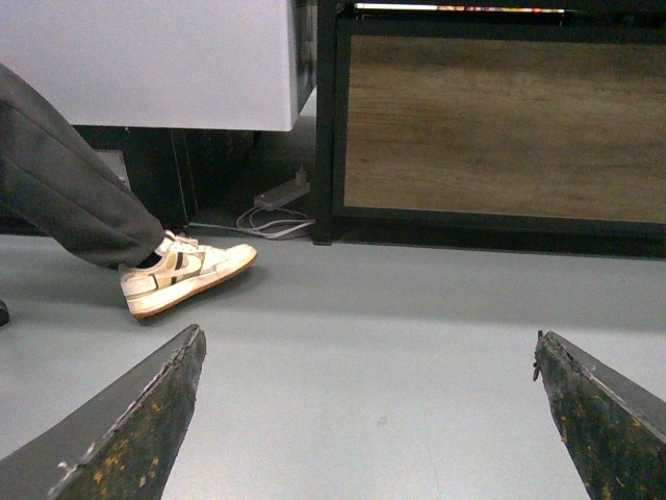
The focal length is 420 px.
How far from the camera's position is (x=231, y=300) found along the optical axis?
3.088 feet

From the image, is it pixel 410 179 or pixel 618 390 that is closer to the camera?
pixel 618 390

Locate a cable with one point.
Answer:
(283, 232)

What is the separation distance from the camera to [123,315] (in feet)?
2.928

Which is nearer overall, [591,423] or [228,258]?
[591,423]

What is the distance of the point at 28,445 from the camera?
6.1 centimetres

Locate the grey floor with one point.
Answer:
(364, 314)

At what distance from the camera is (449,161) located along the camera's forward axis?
0.942 metres

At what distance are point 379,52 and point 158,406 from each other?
88.7 cm

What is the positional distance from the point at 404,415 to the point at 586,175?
68.7 cm

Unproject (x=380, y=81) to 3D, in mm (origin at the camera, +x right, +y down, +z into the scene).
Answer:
(100, -361, 864)

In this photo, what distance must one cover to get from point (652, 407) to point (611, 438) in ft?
0.033

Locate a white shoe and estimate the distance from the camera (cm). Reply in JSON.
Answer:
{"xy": [188, 273], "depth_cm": 87.6}

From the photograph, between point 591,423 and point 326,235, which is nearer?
point 591,423

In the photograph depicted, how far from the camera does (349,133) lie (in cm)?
92.3

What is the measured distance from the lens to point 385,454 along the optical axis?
0.628 meters

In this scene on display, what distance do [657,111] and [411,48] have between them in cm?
53.1

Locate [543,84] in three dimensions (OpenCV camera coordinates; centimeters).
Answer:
(43.4, -34.9, 84.5)

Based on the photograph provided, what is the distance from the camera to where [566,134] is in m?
0.893

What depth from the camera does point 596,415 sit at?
0.256 feet
